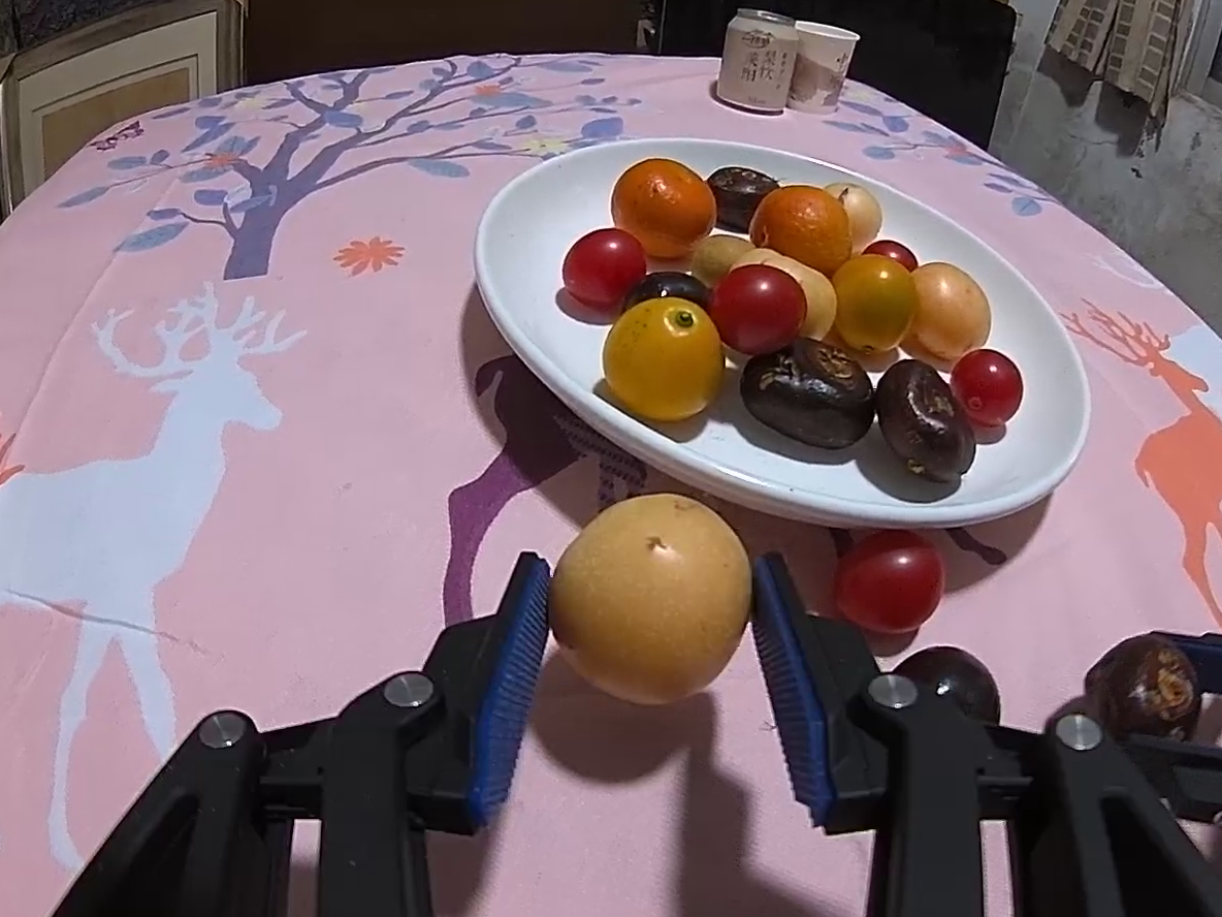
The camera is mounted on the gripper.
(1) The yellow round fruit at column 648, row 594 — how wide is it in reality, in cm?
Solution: 3.9 centimetres
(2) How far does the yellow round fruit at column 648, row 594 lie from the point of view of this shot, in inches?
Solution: 4.1 inches
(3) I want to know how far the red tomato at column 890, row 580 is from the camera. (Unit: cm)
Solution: 15.3 centimetres
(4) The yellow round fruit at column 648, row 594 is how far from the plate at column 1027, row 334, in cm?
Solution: 24.3 centimetres
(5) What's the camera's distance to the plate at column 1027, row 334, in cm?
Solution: 25.7 centimetres
